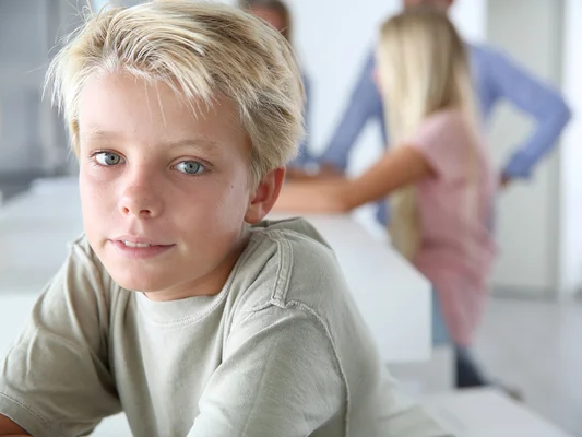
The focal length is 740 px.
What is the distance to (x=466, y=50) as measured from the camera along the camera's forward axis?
1.51 m

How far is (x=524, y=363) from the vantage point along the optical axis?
96.6 inches

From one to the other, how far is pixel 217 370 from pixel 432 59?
1.09 meters

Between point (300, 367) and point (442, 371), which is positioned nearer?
point (300, 367)

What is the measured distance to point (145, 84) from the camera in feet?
1.60

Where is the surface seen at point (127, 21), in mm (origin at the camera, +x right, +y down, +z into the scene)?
(-113, -137, 513)

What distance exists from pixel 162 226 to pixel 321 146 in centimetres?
254

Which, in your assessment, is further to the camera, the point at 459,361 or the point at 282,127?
the point at 459,361

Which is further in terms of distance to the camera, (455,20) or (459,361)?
(455,20)

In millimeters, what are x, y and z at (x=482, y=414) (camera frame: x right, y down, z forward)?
(209, 214, 804)

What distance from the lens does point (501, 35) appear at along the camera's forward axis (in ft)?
11.3

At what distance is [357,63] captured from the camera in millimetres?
3043

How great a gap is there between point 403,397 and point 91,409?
282mm

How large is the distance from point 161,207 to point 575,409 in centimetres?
184

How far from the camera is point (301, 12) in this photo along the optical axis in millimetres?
2988

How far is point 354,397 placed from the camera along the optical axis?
0.56 meters

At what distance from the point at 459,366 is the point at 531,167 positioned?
2.08ft

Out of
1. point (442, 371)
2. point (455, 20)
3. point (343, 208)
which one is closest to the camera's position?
point (442, 371)

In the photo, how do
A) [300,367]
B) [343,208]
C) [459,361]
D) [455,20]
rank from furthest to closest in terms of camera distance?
[455,20], [459,361], [343,208], [300,367]

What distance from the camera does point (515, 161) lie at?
6.31ft

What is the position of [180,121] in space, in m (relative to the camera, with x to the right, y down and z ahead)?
(-0.07, -0.06, 0.48)

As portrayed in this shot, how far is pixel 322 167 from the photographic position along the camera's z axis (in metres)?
1.74

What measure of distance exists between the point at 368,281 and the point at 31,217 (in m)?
0.67
